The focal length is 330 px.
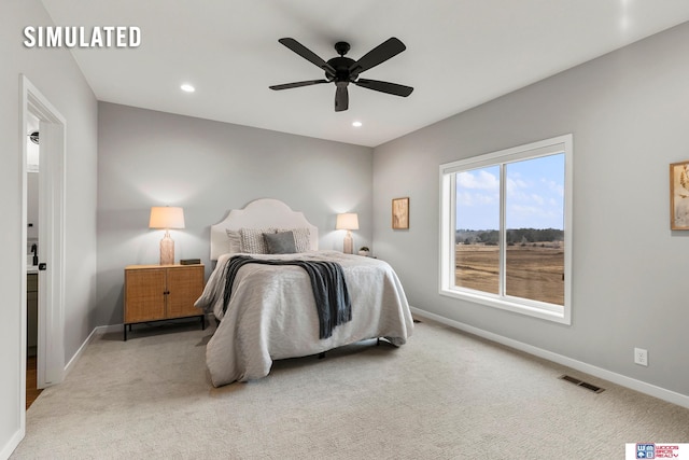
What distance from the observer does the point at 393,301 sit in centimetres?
339

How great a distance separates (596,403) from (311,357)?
7.55 feet

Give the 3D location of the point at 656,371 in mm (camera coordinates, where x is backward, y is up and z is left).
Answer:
(-2451, -1059, -2340)

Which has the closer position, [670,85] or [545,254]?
[670,85]

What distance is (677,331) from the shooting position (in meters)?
2.36

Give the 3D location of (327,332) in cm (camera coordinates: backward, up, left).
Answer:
(-295, -92, 15)

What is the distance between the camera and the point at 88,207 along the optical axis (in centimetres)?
351

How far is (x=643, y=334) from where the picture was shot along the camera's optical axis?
254 cm

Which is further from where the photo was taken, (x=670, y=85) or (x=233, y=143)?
(x=233, y=143)

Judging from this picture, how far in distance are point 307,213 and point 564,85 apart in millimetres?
3625

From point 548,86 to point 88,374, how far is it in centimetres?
490

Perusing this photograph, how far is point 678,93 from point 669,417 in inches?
88.8

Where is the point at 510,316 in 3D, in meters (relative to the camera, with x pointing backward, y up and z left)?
(-3.51, -0.93, -1.79)

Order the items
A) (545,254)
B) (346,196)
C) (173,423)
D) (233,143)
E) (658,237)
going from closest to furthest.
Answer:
(173,423) → (658,237) → (545,254) → (233,143) → (346,196)

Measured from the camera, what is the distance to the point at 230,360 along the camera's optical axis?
261 centimetres

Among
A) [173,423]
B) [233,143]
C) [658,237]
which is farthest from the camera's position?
[233,143]

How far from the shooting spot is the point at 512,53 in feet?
9.07

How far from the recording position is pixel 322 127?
484cm

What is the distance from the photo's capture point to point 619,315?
8.77 ft

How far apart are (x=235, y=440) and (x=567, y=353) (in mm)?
2914

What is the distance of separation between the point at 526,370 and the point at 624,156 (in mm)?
1961

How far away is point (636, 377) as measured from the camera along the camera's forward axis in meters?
2.56

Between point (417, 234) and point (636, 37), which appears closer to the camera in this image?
point (636, 37)
